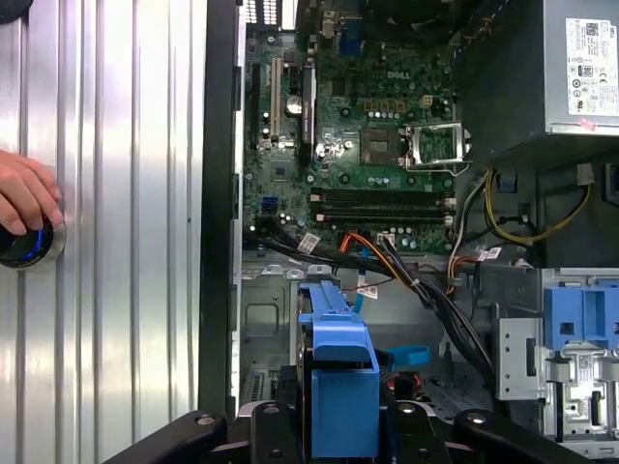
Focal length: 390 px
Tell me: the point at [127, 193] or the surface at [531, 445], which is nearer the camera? surface at [531, 445]
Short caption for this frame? Wrist view of an open desktop PC
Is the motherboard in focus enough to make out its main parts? Yes, the main parts of the board are clear enough to make out, though fine text is hard to read.
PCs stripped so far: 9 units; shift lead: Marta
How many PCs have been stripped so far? 9 units have been stripped so far.
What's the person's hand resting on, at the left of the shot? It's on a dark, round object with a blue glow, over the ridged metal surface.
